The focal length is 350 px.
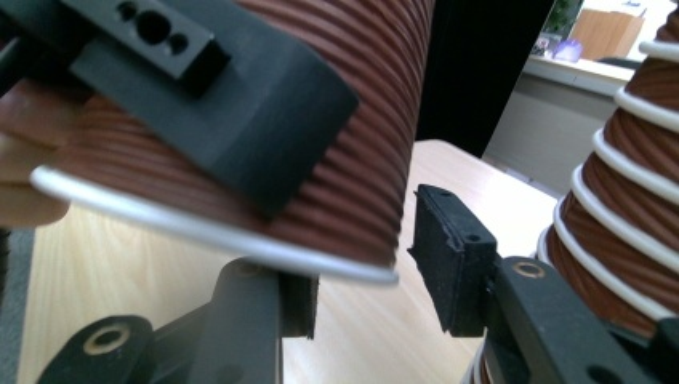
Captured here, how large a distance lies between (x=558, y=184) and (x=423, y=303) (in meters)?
1.55

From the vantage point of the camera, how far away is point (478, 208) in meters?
0.45

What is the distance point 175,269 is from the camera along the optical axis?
0.958ft

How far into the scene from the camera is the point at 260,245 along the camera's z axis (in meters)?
0.07

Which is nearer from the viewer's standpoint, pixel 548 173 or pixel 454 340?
pixel 454 340

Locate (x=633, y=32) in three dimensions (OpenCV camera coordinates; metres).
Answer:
(1.288, -0.696, 1.514)

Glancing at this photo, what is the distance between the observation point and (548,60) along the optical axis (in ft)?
5.13

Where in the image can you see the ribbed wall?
(365, 149)

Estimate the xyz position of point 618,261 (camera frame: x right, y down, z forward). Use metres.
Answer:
(0.079, 0.020, 0.097)

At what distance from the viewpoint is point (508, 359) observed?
0.225ft

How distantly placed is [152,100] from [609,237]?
0.13m

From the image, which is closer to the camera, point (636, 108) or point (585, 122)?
point (636, 108)

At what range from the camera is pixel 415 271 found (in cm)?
33.1

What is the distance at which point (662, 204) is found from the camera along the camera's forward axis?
9.0 centimetres

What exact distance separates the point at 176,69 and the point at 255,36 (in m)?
0.02

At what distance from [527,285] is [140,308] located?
27.1 cm

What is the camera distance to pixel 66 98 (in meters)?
0.11

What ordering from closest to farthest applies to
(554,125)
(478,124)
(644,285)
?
1. (644,285)
2. (478,124)
3. (554,125)
